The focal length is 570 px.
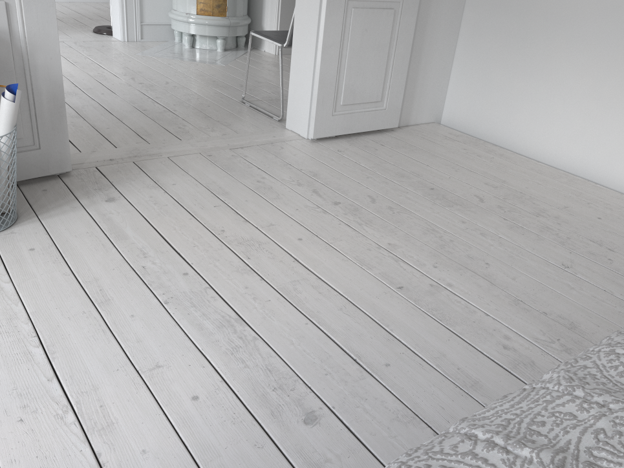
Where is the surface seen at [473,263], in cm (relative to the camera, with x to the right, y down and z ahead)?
(60, 11, 214)

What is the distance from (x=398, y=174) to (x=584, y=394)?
2.31 m

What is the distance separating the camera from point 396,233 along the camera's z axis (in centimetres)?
230

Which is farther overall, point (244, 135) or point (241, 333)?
point (244, 135)

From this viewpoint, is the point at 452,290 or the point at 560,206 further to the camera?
the point at 560,206

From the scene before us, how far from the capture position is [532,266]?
85.3 inches

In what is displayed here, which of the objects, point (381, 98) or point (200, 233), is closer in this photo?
point (200, 233)

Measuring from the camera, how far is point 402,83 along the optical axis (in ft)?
11.3

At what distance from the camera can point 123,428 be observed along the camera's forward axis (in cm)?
129

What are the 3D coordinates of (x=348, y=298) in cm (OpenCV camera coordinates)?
(12, 21, 185)

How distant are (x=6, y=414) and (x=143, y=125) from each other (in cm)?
221

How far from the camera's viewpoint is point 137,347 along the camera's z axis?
5.04ft

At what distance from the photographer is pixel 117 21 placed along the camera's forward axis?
537 cm

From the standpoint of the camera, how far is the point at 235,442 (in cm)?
128

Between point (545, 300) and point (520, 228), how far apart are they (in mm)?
579

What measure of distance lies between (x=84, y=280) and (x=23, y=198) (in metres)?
0.70

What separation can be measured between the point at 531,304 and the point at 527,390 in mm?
1326

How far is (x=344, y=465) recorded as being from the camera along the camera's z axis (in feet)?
4.13

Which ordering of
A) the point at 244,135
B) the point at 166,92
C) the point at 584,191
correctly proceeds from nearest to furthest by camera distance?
1. the point at 584,191
2. the point at 244,135
3. the point at 166,92

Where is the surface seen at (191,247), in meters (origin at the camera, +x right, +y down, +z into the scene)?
(-0.43, 0.05, 2.04)

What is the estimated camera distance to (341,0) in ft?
9.64

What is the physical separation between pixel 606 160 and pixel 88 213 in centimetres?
260

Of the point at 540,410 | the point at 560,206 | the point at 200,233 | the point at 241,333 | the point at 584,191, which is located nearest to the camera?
the point at 540,410
